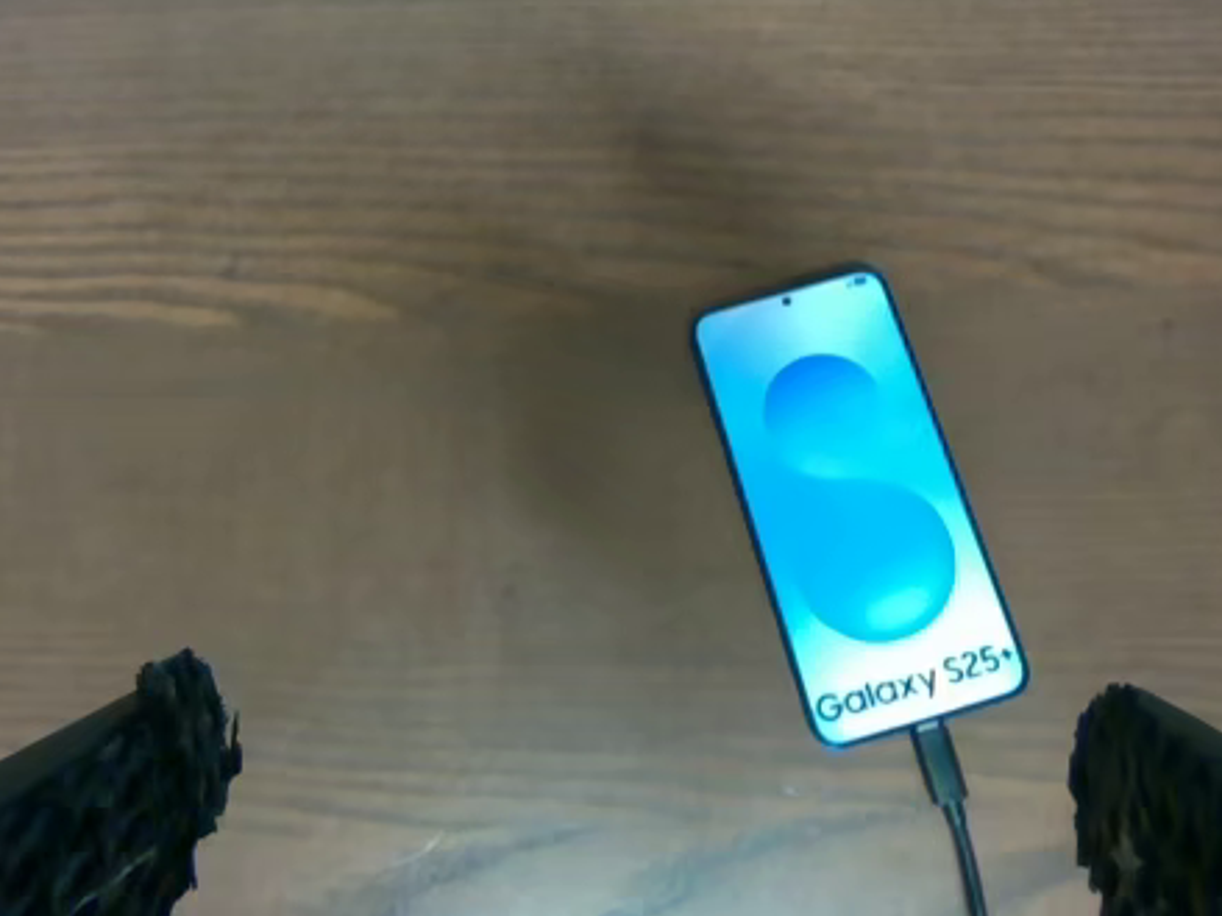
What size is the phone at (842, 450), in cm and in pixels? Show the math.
Actual span: about 15.7 cm
Endpoints: (791, 286), (925, 719)
Span in the image = sqrt((925 - 791)^2 + (719 - 286)^2) = 453 px
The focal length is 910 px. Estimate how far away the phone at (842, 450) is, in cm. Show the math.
Distance = focal length * actual span / span in the image = 910 * 15.7 / 453 = 31.5 cm
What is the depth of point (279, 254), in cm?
35.4
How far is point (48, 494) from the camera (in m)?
0.330
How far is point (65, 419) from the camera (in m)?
0.337
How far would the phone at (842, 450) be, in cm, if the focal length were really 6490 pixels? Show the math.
Distance = focal length * actual span / span in the image = 6490 * 15.7 / 453 = 224.9 cm
